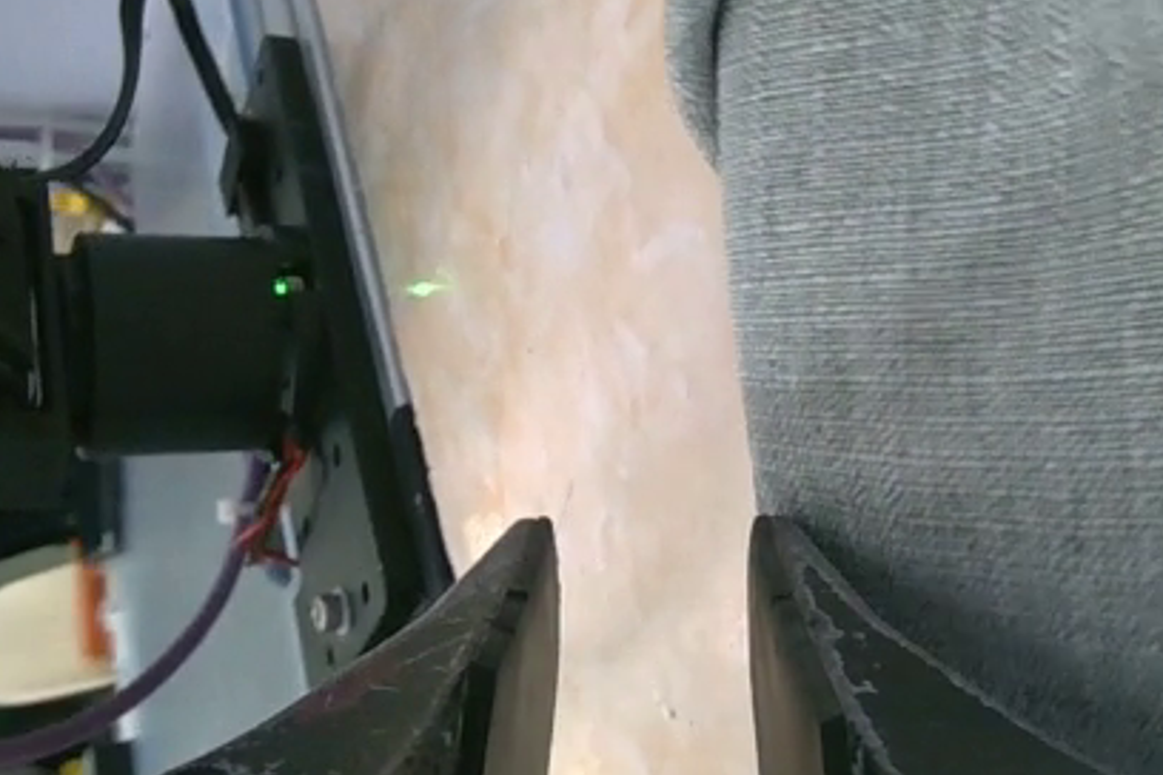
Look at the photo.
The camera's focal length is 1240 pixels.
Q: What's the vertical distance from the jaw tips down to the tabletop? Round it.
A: approx. 0.03 metres
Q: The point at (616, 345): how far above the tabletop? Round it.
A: approx. 0.00 metres
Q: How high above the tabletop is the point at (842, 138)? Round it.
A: approx. 0.02 metres
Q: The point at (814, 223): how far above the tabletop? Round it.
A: approx. 0.02 metres
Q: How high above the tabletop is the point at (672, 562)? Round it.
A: approx. 0.00 metres
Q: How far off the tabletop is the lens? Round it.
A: approx. 0.10 metres
